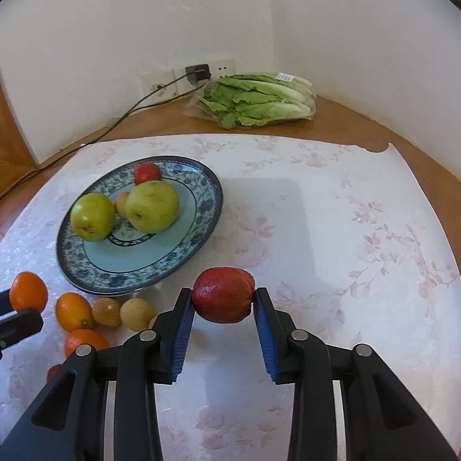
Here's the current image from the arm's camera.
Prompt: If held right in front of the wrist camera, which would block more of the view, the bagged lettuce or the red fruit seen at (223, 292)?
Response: the bagged lettuce

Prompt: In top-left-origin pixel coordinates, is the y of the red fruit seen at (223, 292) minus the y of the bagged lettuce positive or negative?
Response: positive

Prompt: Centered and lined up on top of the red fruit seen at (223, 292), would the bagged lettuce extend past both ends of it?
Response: yes

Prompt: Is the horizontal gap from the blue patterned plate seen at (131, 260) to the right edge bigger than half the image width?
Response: yes

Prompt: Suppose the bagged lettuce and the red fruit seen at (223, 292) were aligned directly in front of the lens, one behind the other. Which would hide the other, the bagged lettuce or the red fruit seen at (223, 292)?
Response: the red fruit

